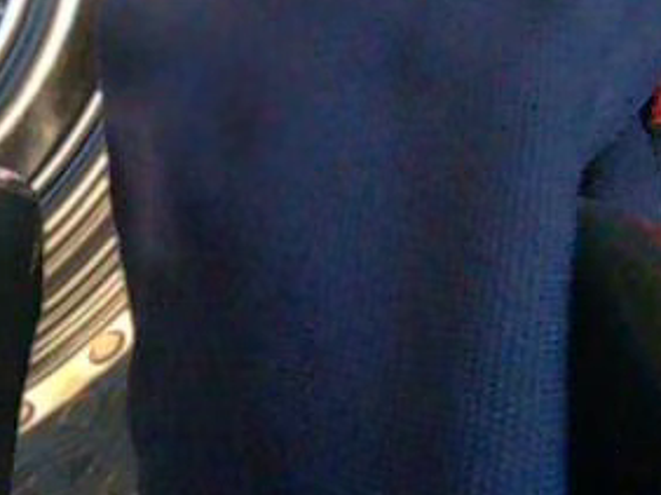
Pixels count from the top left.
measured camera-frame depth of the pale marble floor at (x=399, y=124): Pale marble floor not found
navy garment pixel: (x=397, y=275)
